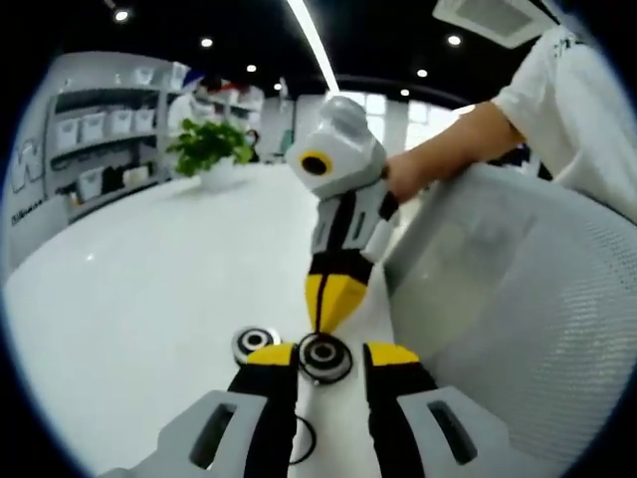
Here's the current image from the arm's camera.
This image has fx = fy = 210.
**Question:** Work out which of the spot at pixel 479,319 and the spot at pixel 151,171 is closer to the camera.
**Answer:** the spot at pixel 479,319

**Question:** How far is the spot at pixel 374,113 from me, looking through this camera?
**Answer:** ~415.5 cm

**Question:** Identify whichever of the spot at pixel 305,394 and the spot at pixel 162,299 lies farther from the camera.
**Answer:** the spot at pixel 162,299

**Question:** The spot at pixel 380,114 is it farther from camera than the spot at pixel 358,367? True or false?
**Answer:** true

**Question:** Please compute the straight-line distance between the spot at pixel 305,394 and the spot at pixel 162,299.
**Answer:** ~20.5 cm

**Question:** Calculate the distance from the spot at pixel 374,113 to the spot at pixel 479,319.
**Answer:** ~518.9 cm

